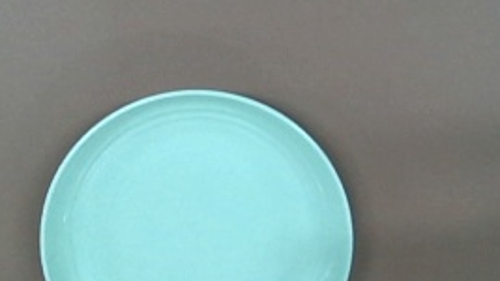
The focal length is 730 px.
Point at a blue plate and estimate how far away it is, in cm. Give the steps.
Location: (197, 233)
Endpoints: (40, 239), (352, 239)
Apparent size = 352 - 40 = 312 px
Actual size ≈ 19.9 cm
Depth = focal length × actual size / apparent size = 730 × 19.9 / 312 = 46.6 cm
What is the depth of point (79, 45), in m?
0.464
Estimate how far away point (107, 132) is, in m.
0.456
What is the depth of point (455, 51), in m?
0.468
